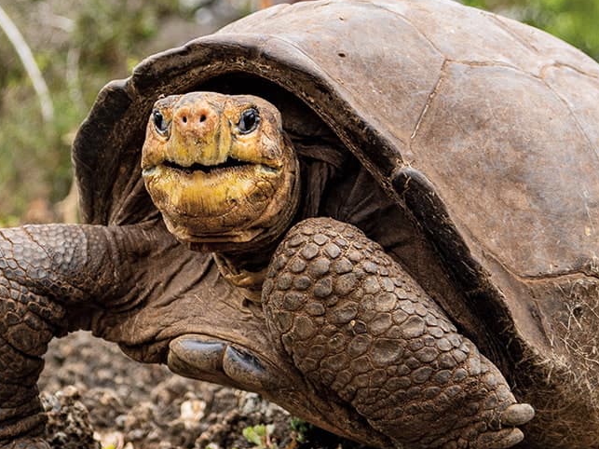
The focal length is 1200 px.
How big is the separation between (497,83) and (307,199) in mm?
478

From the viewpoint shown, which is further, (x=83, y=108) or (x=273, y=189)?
(x=83, y=108)

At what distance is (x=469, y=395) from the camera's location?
87.4 inches

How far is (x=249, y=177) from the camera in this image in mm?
2211

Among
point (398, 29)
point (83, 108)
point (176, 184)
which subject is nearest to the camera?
point (176, 184)

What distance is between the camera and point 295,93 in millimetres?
2381

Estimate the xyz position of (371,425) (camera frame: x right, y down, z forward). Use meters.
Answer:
(0.14, 0.39, 2.34)

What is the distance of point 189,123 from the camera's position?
6.98 ft

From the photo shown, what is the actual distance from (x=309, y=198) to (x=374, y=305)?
36cm

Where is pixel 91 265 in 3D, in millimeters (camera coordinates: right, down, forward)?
(-449, 90, 2593)

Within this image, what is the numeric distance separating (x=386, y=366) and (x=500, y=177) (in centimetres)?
47

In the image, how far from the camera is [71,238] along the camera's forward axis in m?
2.59

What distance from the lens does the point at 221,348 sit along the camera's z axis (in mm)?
2488

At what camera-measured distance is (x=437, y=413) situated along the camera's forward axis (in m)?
2.24

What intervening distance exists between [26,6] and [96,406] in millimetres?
6615

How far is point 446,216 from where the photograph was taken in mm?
2255

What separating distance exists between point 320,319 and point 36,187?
5929 mm

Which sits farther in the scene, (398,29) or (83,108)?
(83,108)

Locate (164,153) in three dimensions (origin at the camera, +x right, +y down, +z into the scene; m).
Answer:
(-0.24, -0.13, 2.16)

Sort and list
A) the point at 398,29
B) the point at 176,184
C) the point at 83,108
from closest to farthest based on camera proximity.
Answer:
the point at 176,184 → the point at 398,29 → the point at 83,108

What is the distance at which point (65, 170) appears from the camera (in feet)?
26.0

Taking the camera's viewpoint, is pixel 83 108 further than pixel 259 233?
Yes

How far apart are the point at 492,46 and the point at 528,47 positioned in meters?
0.14
